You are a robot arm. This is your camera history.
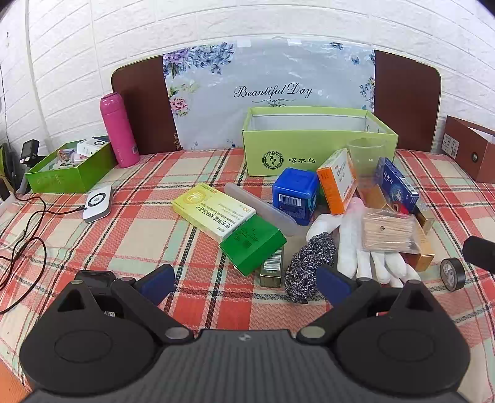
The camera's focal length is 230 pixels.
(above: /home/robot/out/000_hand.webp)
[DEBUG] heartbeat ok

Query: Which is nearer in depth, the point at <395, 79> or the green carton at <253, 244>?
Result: The green carton at <253, 244> is closer.
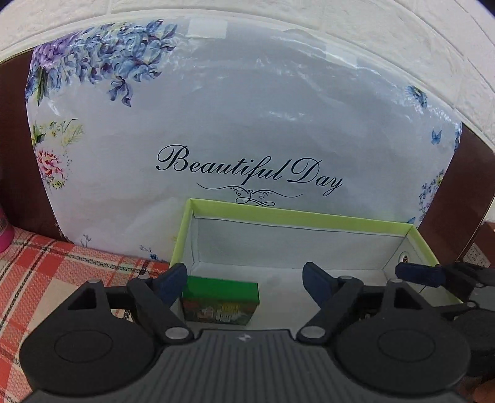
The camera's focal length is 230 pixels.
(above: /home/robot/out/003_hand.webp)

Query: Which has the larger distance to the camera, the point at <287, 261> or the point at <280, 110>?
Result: The more distant is the point at <287, 261>.
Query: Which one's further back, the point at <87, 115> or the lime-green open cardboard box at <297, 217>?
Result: The lime-green open cardboard box at <297, 217> is the more distant one.
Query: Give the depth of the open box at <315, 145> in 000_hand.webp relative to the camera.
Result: Close to 0.363m.
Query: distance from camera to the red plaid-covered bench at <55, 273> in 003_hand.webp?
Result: It's about 0.203m away.
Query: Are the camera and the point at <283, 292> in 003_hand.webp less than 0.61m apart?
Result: Yep
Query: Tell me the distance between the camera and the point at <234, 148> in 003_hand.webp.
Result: The camera is 0.187m from the point at <234, 148> in 003_hand.webp.
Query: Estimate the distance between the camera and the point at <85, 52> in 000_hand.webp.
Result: It's 0.416m away.
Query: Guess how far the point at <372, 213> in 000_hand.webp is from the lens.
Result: Estimated at 0.254m.
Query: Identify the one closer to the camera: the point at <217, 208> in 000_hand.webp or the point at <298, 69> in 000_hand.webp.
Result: The point at <217, 208> in 000_hand.webp sits closer.
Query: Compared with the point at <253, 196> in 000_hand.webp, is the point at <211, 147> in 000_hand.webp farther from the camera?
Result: Yep
